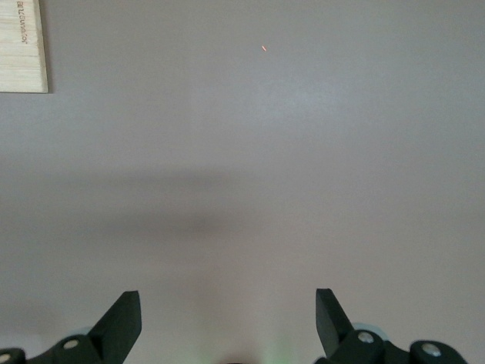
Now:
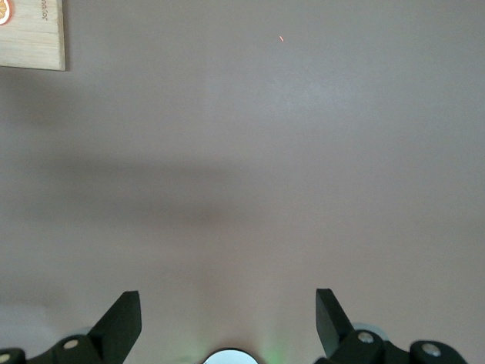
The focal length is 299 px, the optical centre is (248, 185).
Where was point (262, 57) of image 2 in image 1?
[245, 68]
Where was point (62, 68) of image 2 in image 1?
[45, 90]
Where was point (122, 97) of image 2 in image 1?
[108, 116]
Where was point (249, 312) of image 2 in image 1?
[250, 325]
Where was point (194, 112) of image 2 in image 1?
[181, 127]
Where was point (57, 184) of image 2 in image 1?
[46, 207]
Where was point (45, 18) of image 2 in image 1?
[24, 41]
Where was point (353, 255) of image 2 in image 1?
[351, 260]
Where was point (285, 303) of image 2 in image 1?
[285, 314]
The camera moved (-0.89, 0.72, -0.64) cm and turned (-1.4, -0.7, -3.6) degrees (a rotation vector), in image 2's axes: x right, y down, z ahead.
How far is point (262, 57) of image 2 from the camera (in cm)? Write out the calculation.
In image 1: (245, 68)
Lens distortion: small
Without the rotation = (245, 68) rotated by (1.4, 0.7, 3.6) degrees = (256, 60)
Disparity in x = 256 - 262 = -6 px, too small to triangulate
Depth ≈ 56.5 cm
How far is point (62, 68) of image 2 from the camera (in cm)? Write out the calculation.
In image 1: (45, 90)
Lens distortion: small
Without the rotation = (45, 90) rotated by (1.4, 0.7, 3.6) degrees = (55, 70)
Disparity in x = 55 - 62 = -7 px, too small to triangulate
Depth ≈ 56.3 cm
